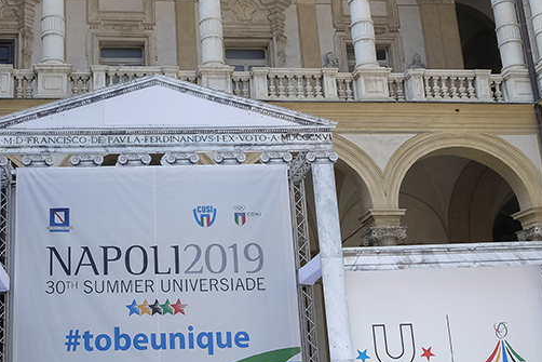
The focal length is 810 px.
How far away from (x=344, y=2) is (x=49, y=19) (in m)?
7.92

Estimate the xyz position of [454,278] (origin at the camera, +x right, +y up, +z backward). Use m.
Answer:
(2.28, -1.23, -10.65)

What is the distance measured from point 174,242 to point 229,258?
715 millimetres

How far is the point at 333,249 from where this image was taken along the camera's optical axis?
9.95 metres

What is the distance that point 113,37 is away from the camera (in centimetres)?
1773

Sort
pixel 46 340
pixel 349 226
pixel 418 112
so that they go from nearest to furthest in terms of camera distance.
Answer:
1. pixel 46 340
2. pixel 418 112
3. pixel 349 226

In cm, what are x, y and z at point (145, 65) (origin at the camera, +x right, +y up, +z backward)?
(-274, 251, -1742)

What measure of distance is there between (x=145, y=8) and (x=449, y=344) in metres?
10.9

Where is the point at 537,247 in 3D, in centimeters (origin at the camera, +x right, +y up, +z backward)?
(338, -87, -1101)

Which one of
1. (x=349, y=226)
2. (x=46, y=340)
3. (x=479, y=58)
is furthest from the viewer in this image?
(x=479, y=58)

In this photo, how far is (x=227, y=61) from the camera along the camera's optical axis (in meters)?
18.7

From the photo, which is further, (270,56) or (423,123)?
(270,56)

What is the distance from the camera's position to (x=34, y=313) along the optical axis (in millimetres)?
9459

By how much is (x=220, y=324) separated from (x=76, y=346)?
1771 millimetres

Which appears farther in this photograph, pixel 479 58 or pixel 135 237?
pixel 479 58

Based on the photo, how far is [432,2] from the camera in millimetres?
19286

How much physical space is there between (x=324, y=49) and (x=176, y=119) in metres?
9.22

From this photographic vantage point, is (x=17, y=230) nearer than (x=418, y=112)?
Yes

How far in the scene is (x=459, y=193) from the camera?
61.0 ft

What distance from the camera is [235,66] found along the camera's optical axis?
59.0 ft

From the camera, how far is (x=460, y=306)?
10.6 m

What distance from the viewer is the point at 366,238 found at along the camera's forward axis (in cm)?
1437

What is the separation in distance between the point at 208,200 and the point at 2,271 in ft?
8.94
